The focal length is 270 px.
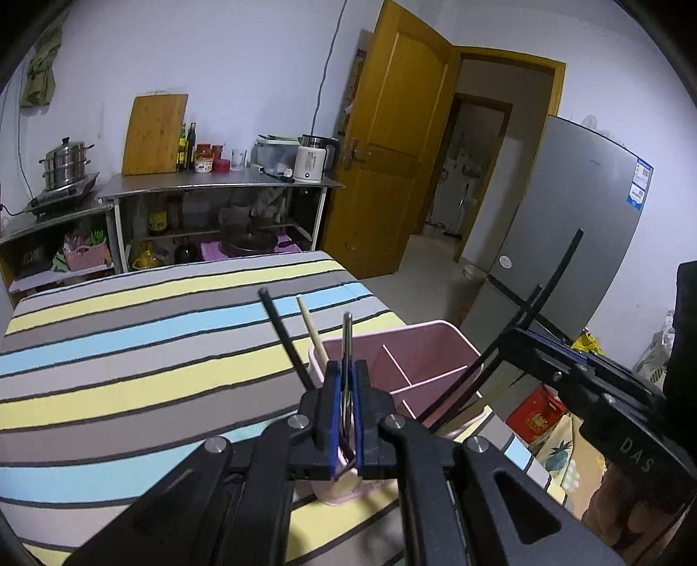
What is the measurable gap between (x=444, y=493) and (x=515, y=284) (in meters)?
1.098

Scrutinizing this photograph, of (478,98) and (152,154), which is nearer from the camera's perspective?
(152,154)

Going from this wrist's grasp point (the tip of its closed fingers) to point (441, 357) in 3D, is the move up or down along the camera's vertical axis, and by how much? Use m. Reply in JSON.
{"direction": "down", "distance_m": 0.024}

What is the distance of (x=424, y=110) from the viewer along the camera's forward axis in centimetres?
135.7

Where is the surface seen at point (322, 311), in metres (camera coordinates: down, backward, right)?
(0.023, -0.445, -0.037)

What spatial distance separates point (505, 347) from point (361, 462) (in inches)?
3.89

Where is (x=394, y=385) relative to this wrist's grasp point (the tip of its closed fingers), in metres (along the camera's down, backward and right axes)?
(0.038, -0.084, 0.042)

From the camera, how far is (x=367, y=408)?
0.085 m

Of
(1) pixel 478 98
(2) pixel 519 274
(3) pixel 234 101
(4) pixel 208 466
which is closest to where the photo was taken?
(4) pixel 208 466

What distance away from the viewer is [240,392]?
0.923 feet

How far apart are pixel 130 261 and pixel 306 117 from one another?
1.279 metres

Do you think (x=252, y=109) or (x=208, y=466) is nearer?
(x=208, y=466)

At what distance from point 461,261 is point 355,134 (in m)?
2.122

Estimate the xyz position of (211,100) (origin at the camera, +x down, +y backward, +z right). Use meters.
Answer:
(-1.024, -0.978, -0.686)

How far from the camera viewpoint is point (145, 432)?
0.198 m

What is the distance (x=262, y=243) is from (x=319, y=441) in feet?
4.295

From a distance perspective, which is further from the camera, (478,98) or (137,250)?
(478,98)

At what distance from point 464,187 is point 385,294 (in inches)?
106.30

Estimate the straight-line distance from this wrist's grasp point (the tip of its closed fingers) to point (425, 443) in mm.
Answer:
68

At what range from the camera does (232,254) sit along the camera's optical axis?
1232 mm

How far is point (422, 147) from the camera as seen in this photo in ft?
5.100

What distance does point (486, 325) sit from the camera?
1057 millimetres

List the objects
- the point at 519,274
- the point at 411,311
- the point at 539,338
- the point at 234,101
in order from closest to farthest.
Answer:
the point at 539,338 → the point at 519,274 → the point at 234,101 → the point at 411,311

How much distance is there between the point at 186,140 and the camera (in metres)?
1.010

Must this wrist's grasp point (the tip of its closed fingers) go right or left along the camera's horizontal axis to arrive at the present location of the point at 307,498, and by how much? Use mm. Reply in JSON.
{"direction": "left", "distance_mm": 35}

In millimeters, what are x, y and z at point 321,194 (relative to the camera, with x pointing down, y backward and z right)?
(-516, -1270, -116)

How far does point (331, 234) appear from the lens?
5.113ft
